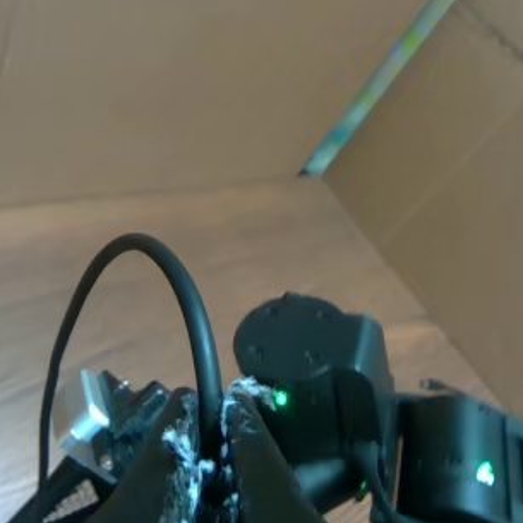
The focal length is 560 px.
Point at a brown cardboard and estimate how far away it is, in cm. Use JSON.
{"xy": [463, 88], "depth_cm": 99.6}
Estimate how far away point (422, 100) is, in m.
1.060
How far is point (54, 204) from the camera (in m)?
0.863
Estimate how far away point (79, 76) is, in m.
0.713
